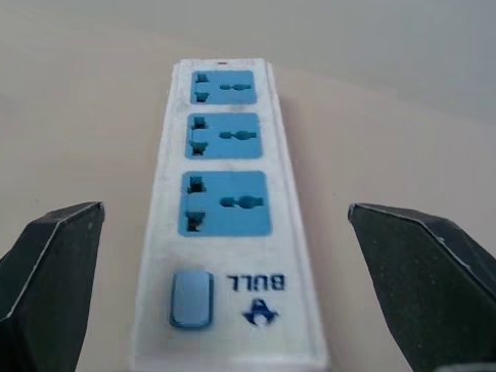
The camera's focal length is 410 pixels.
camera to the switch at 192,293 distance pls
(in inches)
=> ~4.6 inches.
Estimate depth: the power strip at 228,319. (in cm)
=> ~11.3 centimeters.
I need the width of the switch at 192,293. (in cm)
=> ~1.2 centimeters.
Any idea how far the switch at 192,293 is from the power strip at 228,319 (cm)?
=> ~1.3 centimeters.
